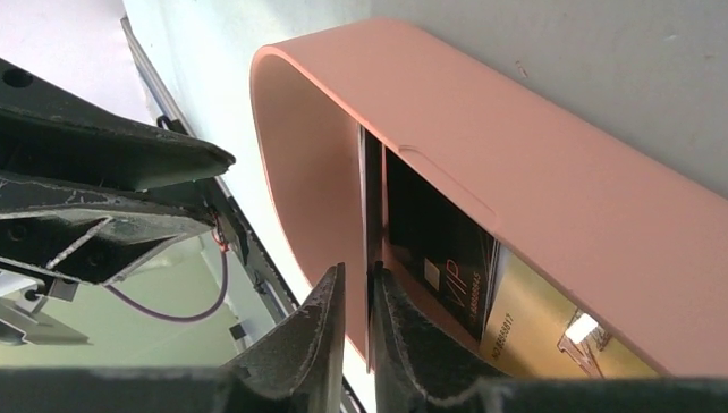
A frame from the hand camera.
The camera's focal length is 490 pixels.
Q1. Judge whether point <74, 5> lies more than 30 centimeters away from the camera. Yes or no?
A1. Yes

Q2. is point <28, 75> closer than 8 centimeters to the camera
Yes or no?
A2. No

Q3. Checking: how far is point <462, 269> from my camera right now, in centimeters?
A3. 14.9

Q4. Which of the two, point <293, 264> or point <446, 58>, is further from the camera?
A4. point <293, 264>

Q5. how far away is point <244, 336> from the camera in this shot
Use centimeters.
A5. 96.3

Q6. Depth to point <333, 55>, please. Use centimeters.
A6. 12.0

